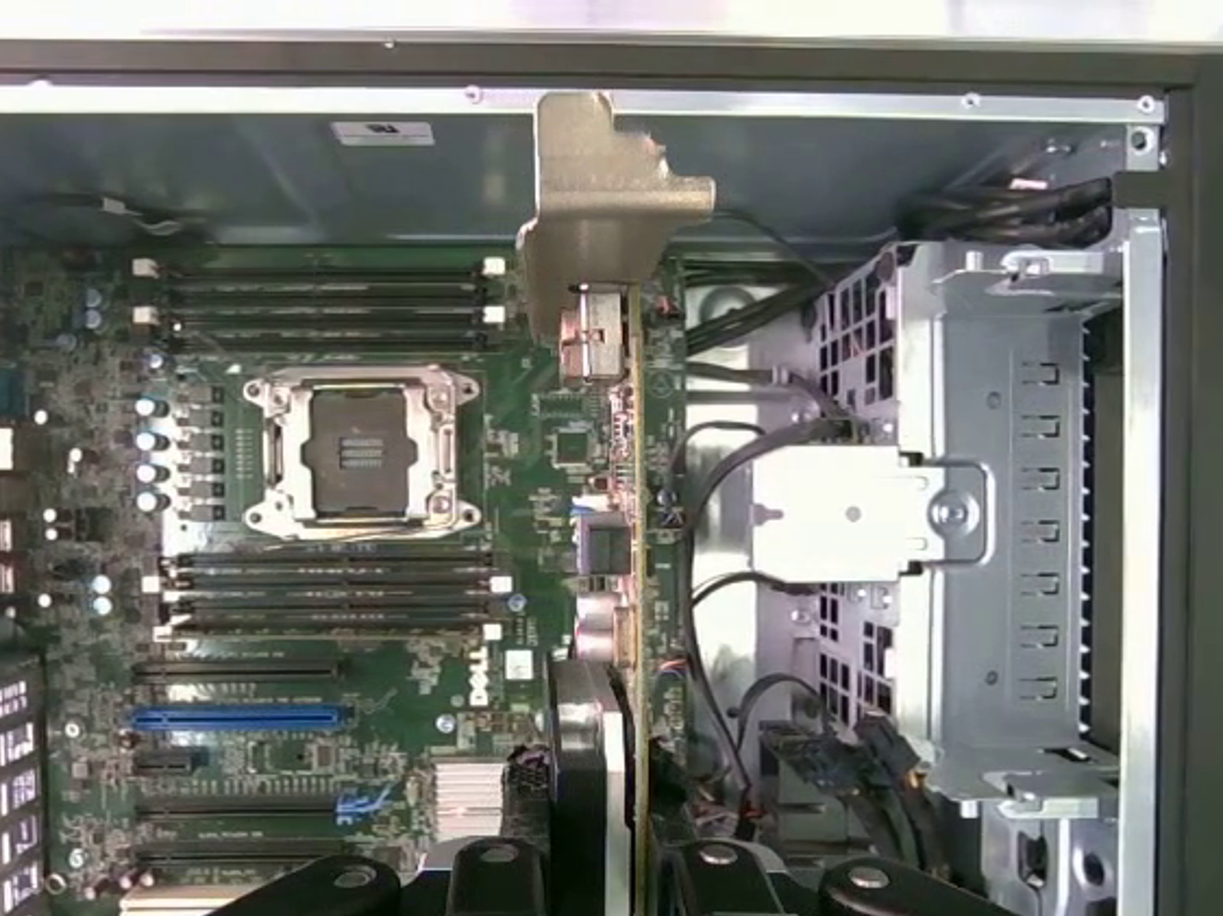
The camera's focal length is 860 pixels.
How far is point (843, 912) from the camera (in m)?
0.098
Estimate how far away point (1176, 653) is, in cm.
24.2
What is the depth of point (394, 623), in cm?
37.9
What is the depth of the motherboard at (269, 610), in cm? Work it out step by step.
Actual size ≈ 28.7 cm
Opposite edges: (20, 610), (673, 610)
Size in the image = 673 - 20 = 653 px
Depth = focal length * actual size / size in the image = 860 * 28.7 / 653 = 37.8 cm
